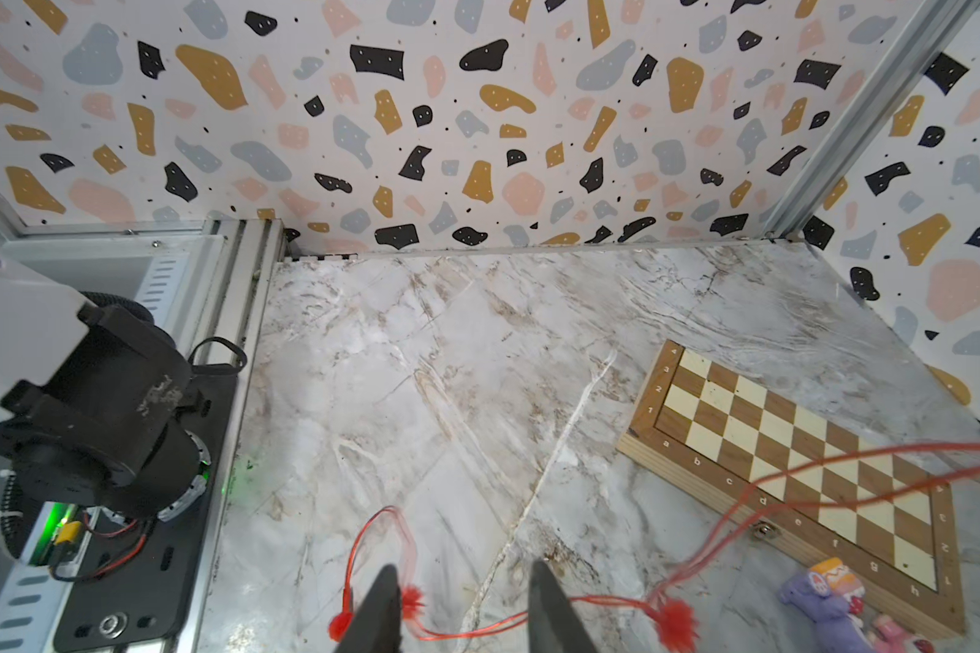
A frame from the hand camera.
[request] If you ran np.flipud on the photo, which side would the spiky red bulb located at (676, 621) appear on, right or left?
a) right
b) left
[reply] a
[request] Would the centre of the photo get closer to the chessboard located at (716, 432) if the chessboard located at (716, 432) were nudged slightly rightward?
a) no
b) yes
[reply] a
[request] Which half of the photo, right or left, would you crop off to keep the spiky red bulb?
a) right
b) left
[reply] b
